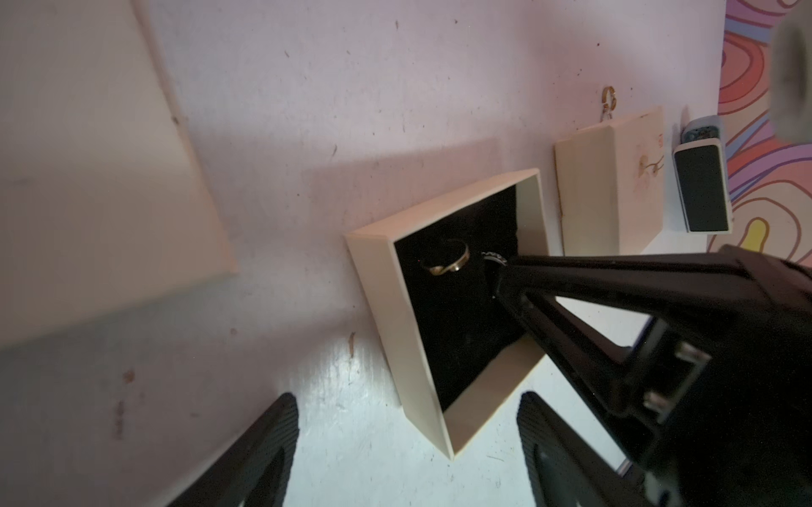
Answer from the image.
Someone says the flower drawing at (646, 166) is farther from the camera than the flat cream lid at (87, 176). Are they right?
yes
A tool is carried from the flower drawing at (646, 166) straight over to the flat cream lid at (87, 176). Does it head right or left in the picture?
left
Which side of the flower drawing at (646, 166), left or right from the camera's view, can a gripper come in from sideways with no risk of bumping the flat cream lid at (87, 176)?
right
